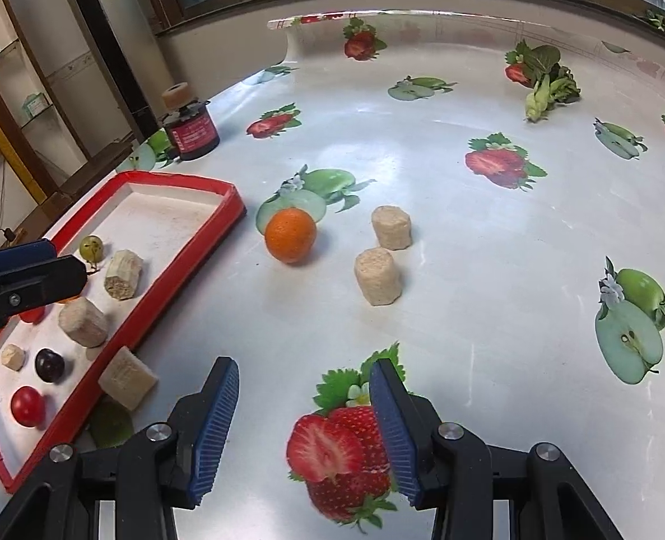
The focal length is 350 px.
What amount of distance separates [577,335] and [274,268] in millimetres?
205

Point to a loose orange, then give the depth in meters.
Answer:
[291, 235], 0.216 meters

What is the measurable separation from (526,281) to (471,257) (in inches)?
1.60

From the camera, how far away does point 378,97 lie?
1.296ft

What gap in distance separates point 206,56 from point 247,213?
185.2 centimetres

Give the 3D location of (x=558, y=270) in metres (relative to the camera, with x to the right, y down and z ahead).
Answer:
(0.151, -0.001, 0.194)

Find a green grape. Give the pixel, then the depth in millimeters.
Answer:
(91,246), 267 millimeters

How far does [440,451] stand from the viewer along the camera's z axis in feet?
0.240

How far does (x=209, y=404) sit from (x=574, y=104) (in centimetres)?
50.4

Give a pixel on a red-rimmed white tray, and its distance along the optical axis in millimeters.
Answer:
(203, 234), 237 millimeters

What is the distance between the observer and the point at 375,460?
14.7cm

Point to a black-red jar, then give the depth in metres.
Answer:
(190, 130), 0.353 metres

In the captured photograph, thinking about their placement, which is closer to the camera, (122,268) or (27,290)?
(27,290)

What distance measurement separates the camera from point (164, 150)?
14.76 inches

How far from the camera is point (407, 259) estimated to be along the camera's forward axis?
222 millimetres

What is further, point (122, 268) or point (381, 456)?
point (122, 268)

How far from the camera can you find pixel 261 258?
24.7 cm

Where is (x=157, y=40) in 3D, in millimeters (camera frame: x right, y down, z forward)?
(-1047, -1451, 1592)

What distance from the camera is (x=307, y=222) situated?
22.1 cm

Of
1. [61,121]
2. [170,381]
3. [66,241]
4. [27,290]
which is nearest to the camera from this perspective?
[27,290]

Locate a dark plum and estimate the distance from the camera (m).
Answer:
(50, 364), 0.190 m

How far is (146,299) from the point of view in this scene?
203mm
